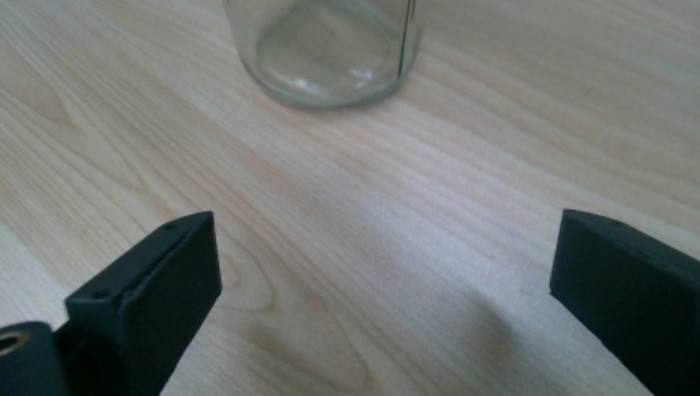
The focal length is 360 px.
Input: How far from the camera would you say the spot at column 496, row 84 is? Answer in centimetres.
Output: 15.9 centimeters
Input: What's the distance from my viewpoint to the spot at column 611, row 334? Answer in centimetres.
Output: 7.2 centimeters
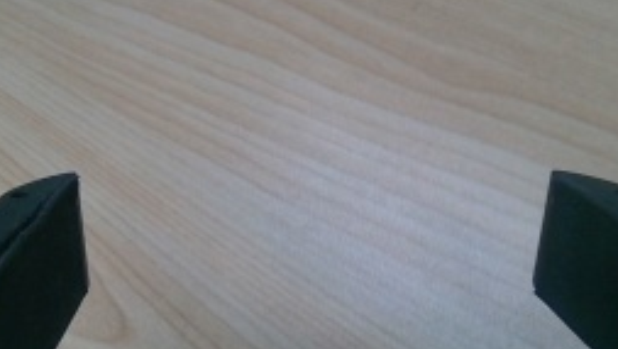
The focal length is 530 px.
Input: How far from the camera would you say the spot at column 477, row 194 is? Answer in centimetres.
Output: 16.1 centimeters
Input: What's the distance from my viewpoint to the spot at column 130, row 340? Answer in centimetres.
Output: 13.5 centimeters
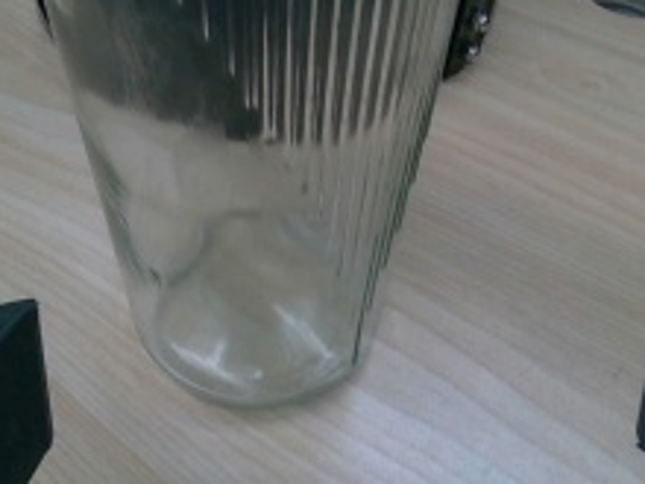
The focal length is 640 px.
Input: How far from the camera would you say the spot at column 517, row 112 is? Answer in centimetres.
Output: 29.6 centimeters
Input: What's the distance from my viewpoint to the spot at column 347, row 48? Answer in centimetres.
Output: 11.4 centimeters
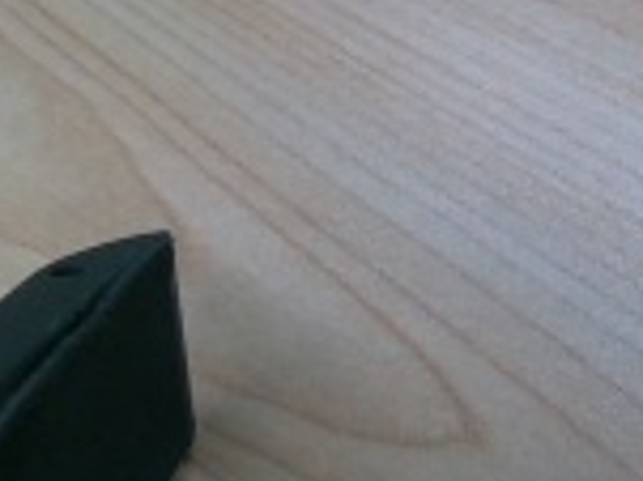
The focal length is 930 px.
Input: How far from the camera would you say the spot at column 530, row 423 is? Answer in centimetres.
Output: 10.0 centimeters
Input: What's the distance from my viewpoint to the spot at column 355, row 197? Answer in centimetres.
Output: 11.5 centimeters
